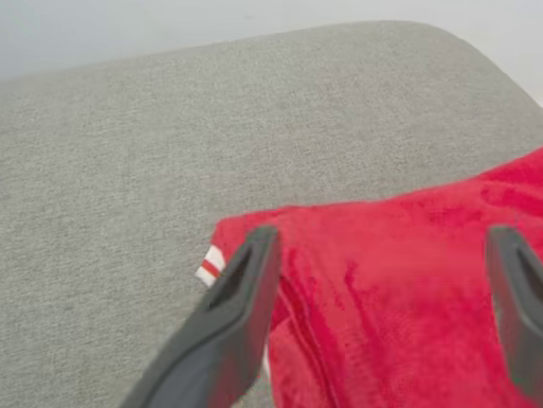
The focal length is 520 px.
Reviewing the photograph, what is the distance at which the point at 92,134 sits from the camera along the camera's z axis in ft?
1.10

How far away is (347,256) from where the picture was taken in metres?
0.18

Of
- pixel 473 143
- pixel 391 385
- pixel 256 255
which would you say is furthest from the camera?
pixel 473 143

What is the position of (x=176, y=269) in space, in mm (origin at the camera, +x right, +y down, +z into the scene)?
(-41, 29, 240)

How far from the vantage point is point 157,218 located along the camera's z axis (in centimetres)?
26.6

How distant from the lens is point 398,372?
0.14m

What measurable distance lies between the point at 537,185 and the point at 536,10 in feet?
1.90

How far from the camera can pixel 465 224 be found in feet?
0.61

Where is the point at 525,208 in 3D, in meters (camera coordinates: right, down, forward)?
(0.098, 0.001, 0.185)

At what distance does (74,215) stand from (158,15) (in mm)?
392

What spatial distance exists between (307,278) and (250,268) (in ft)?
0.26

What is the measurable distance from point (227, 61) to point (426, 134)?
17.3 centimetres

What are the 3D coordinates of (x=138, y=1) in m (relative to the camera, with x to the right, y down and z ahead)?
(-0.140, -0.219, 0.594)

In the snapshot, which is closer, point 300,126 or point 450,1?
point 300,126

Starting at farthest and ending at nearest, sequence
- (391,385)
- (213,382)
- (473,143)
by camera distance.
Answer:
(473,143)
(391,385)
(213,382)

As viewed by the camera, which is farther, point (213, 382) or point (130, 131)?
point (130, 131)

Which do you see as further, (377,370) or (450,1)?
(450,1)

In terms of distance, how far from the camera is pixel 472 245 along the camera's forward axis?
0.18 meters

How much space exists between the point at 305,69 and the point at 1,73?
405 mm

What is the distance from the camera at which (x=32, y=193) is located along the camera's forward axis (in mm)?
295

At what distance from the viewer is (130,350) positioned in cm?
21.4

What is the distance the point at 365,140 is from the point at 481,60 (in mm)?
165

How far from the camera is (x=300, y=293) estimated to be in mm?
169
